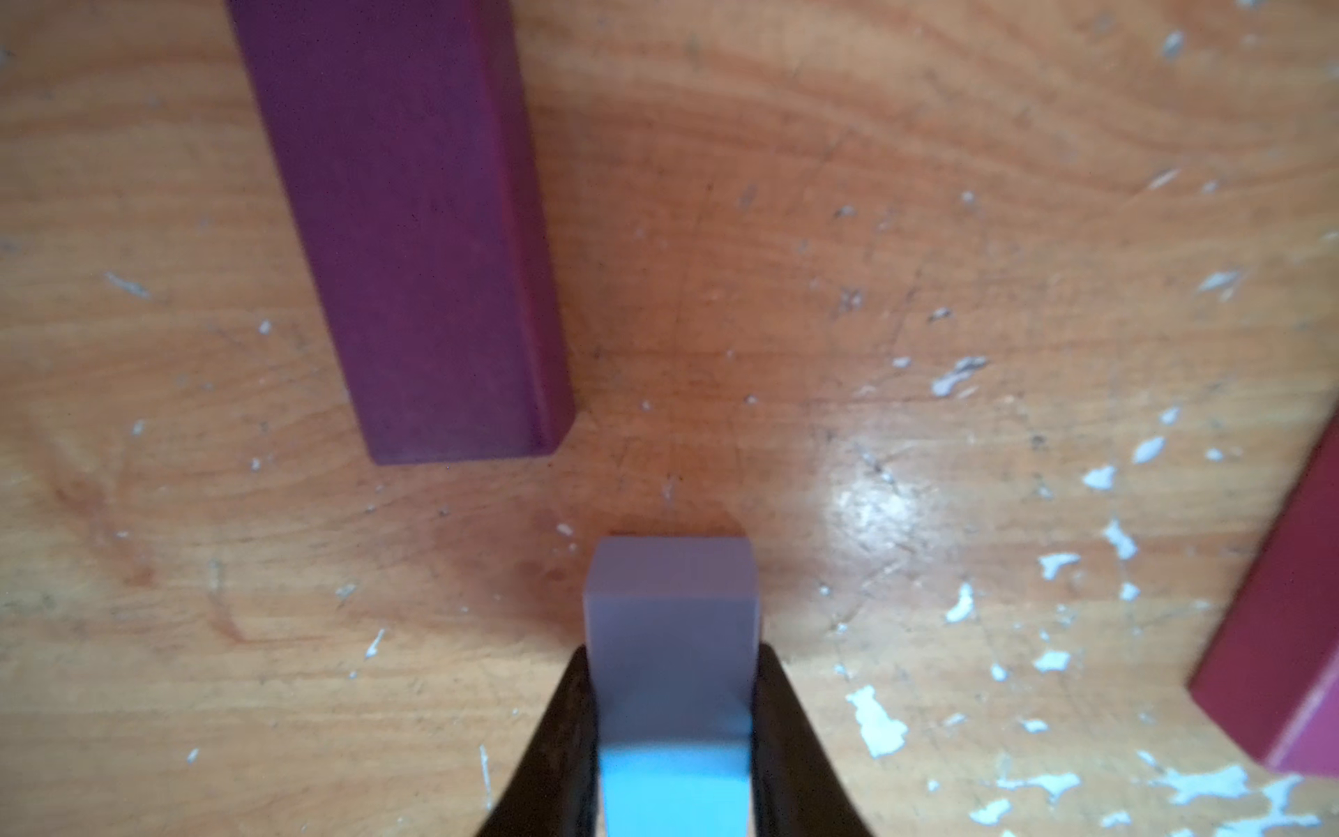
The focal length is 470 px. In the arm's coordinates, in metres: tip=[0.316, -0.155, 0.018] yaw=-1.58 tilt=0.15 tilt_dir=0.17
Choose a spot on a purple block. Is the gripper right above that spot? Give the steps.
Purple block: at (388, 82)
Spot straight below the gripper: (678, 669)
Error right in the image ~ -0.034 m
Error up in the image ~ 0.094 m
Image right, in the arm's axes = (cos(yaw), sin(yaw)) = (cos(-1.58), sin(-1.58)) = (-0.009, -1.000)
Image up, in the arm's axes = (-sin(yaw), cos(yaw)) = (1.000, -0.009)
Move = error right * image right + error up * image up = -0.034 * (-0.009, -1.000) + 0.094 * (1.000, -0.009) = (0.094, 0.033) m
New position = tip + move = (0.316, -0.155) + (0.094, 0.033) = (0.410, -0.122) m
Length of the move = sqrt(0.094**2 + 0.033**2) = 0.100 m
Lined up (within 0.02 m)? 0.100 >= 0.02, so no
